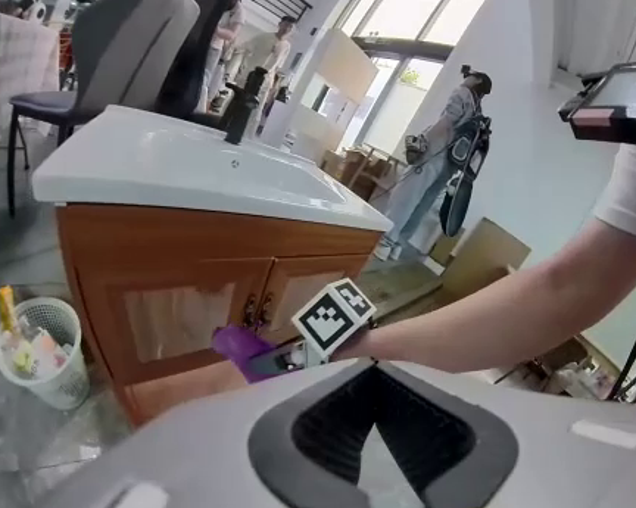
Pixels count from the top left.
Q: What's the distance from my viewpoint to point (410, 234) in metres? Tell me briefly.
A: In camera coordinates, point (410, 234) has a depth of 1.63 meters.
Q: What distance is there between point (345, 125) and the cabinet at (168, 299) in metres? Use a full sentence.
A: The distance separating point (345, 125) and the cabinet at (168, 299) is roughly 3.78 meters.
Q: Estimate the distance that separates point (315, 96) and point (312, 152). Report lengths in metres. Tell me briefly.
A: The 3D distance between point (315, 96) and point (312, 152) comes to 0.84 meters.
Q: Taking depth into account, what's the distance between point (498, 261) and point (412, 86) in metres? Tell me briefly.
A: The straight-line distance between point (498, 261) and point (412, 86) is 3.07 meters.
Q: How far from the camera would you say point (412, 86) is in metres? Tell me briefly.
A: From the lens, point (412, 86) is about 2.86 meters away.
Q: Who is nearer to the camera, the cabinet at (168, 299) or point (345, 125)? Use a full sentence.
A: In this photo, of the cabinet at (168, 299) and point (345, 125), the one closer to the camera is the cabinet at (168, 299).
